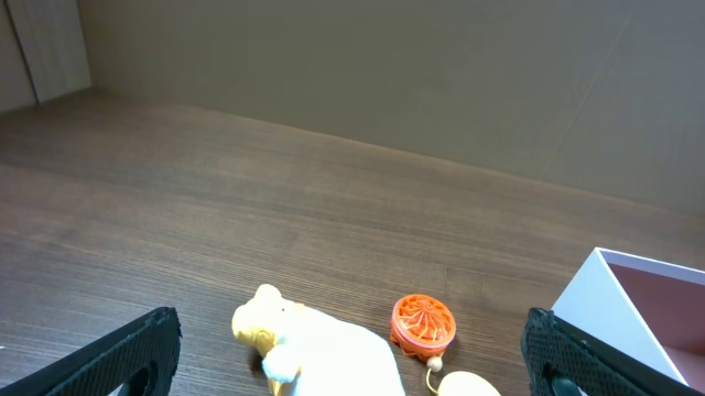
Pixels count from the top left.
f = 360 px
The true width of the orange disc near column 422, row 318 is 5 cm.
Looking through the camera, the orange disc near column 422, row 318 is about 29 cm away.
